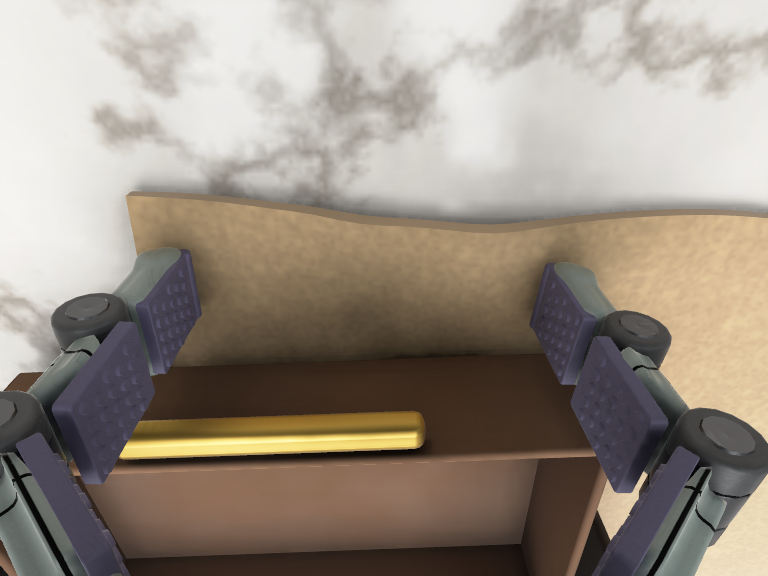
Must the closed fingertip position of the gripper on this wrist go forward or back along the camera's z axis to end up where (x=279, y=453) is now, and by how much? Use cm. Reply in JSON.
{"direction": "back", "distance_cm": 1.8}

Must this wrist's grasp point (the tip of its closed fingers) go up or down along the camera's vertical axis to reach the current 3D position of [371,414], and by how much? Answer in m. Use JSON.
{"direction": "down", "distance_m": 0.031}

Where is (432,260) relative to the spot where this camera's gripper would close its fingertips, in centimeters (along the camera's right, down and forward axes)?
(1.9, -1.0, 0.1)

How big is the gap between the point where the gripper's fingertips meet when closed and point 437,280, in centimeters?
2.2

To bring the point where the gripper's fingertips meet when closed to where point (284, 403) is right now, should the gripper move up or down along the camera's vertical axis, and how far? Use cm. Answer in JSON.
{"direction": "down", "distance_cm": 3.3}

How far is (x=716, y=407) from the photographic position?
179mm

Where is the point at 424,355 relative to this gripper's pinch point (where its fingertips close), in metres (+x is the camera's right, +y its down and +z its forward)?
(0.018, 0.021, 0.023)

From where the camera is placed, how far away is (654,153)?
0.131 metres

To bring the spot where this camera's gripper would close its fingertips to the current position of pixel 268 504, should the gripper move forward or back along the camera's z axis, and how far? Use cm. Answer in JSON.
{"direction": "forward", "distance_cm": 5.3}

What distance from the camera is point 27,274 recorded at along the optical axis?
147mm

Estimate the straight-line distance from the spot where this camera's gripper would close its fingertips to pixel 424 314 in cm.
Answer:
2.3

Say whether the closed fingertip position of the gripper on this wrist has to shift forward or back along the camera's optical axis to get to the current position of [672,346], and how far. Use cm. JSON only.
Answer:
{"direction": "forward", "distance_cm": 2.3}

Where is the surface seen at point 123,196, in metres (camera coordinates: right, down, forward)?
(-0.073, -0.026, 0.135)

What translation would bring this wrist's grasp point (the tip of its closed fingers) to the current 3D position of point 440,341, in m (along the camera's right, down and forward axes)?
(0.023, 0.016, 0.020)

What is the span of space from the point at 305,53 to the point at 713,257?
0.425 feet

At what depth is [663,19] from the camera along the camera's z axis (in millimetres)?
114

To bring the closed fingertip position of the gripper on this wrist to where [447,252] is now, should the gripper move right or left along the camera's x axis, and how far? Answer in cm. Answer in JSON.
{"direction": "right", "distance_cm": 2.3}

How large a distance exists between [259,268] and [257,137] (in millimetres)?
38

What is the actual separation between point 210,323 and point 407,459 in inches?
2.95

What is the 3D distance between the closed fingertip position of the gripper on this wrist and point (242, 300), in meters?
0.041
